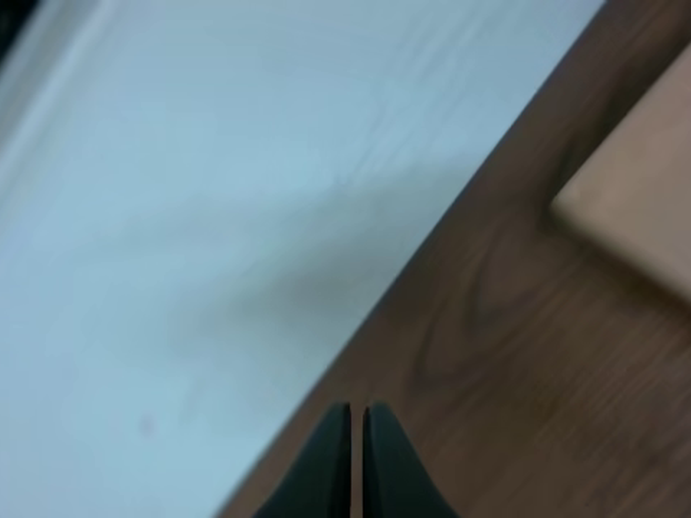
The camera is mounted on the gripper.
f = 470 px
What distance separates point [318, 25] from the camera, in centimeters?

about 35.3 centimeters

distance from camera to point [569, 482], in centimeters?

about 36.1 centimeters

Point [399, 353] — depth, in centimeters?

about 49.3 centimeters

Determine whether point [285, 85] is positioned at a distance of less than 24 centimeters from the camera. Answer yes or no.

no

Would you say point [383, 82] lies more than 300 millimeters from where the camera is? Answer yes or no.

yes

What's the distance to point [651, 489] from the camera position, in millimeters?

about 329 millimeters

